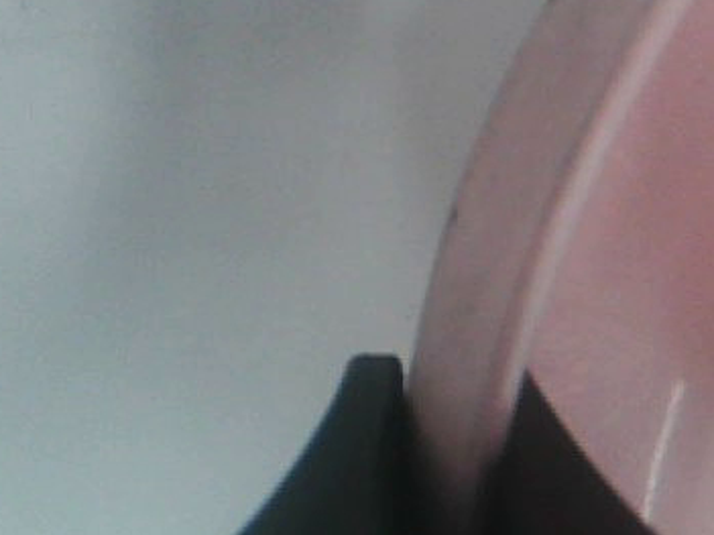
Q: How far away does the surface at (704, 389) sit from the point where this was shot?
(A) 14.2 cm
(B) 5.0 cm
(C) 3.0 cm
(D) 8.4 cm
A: (A)
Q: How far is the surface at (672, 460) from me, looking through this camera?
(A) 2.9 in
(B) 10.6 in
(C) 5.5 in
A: (C)
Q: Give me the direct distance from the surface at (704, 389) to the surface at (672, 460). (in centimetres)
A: 1.1 cm
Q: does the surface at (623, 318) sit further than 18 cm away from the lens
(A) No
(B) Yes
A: (A)
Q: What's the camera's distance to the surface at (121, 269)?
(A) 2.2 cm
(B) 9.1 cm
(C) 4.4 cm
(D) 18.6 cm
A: (D)
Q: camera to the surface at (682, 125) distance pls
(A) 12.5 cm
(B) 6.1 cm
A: (A)
